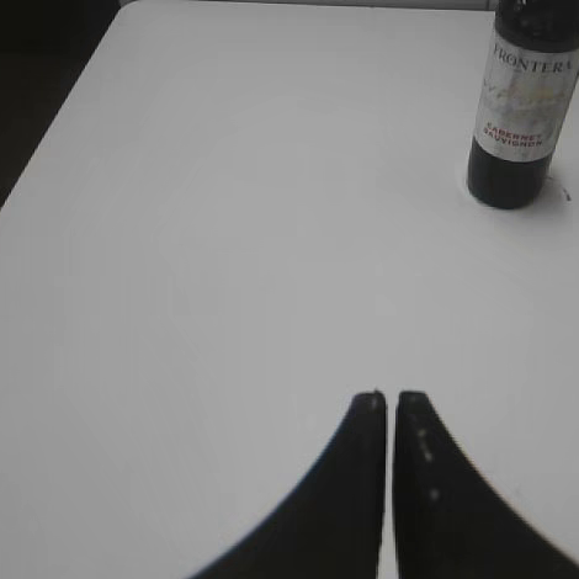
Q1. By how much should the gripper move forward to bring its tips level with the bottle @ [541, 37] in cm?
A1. 27.9

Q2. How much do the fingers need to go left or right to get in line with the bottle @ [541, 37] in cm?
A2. right by 9.0

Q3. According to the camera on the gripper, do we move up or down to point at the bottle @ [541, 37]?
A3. up

